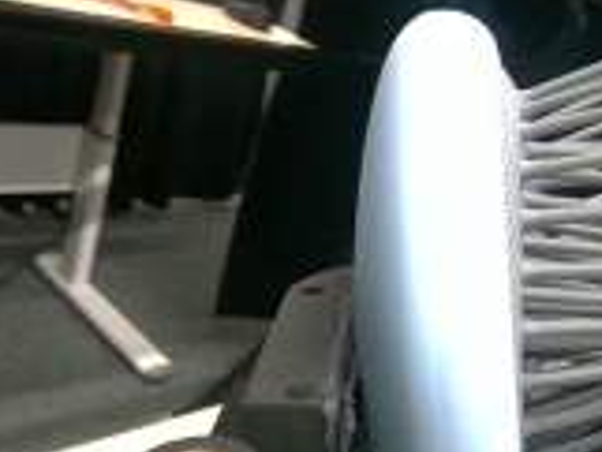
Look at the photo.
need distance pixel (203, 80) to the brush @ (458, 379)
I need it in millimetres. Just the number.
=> 2286
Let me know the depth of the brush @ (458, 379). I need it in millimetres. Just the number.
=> 74
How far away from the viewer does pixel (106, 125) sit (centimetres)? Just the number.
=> 176.0
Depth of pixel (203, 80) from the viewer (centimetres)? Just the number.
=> 230.8
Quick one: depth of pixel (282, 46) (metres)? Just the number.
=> 1.330
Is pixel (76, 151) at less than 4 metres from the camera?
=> Yes
